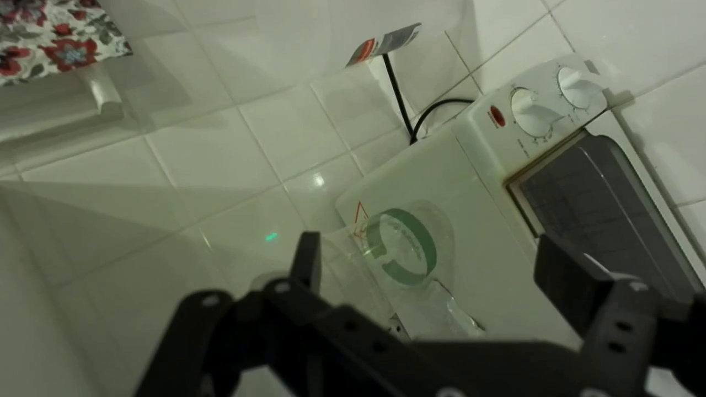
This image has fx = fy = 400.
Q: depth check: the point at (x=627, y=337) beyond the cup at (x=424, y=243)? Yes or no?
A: no
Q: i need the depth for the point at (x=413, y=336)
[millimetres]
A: 443
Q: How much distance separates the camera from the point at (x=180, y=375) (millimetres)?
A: 83
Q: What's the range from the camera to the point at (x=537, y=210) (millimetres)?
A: 292
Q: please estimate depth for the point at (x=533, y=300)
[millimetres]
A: 302
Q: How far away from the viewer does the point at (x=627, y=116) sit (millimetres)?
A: 391
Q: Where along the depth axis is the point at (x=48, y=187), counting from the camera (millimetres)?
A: 381
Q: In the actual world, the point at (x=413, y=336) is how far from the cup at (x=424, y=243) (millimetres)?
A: 135
